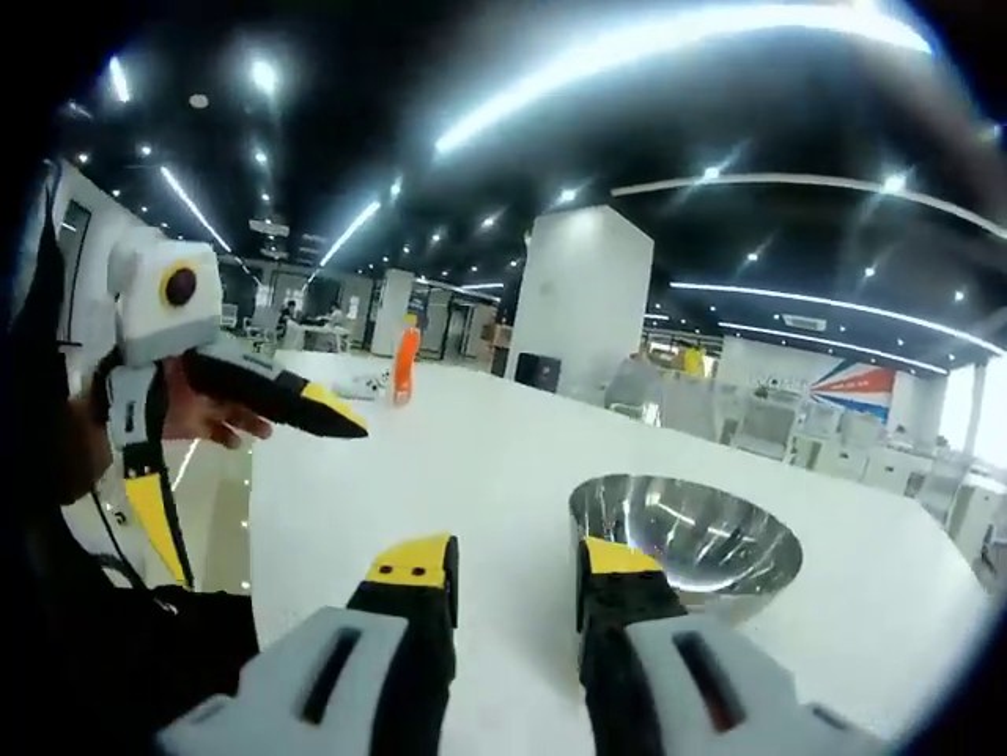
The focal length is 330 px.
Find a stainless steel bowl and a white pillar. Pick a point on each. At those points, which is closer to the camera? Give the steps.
Stainless steel bowl: pixel (726, 552), depth ≈ 23.0 cm
White pillar: pixel (582, 303), depth ≈ 313.9 cm
Compare the depths: 23.0 < 313.9
Closer: stainless steel bowl
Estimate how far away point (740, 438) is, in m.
1.999
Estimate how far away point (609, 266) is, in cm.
323.7
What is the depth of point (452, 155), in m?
2.877
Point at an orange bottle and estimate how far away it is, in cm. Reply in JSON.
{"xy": [406, 353], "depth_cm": 77.4}
